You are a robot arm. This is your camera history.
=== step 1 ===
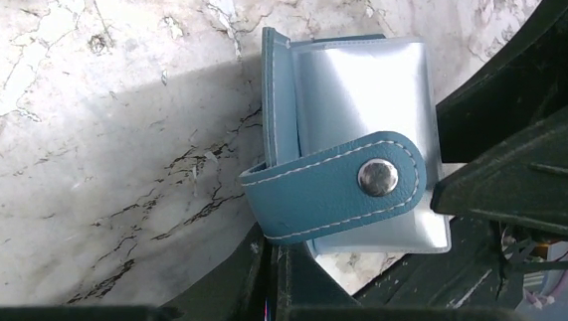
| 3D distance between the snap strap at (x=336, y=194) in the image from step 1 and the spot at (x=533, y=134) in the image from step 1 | 0.082 m. |
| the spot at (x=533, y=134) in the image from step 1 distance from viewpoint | 0.146 m. |
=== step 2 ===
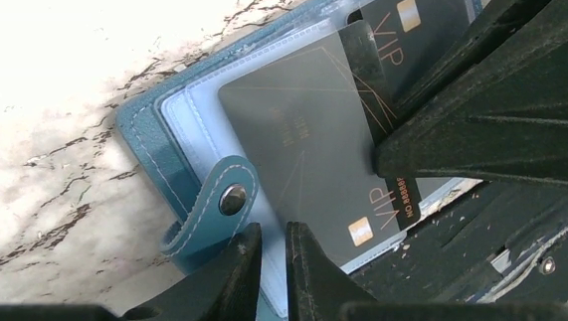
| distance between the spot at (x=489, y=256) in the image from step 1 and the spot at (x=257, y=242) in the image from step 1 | 0.311 m. |
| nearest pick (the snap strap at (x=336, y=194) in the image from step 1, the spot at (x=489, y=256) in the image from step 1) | The snap strap at (x=336, y=194) in the image from step 1. |
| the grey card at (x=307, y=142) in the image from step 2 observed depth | 0.150 m. |
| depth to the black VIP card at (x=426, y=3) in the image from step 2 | 0.165 m. |
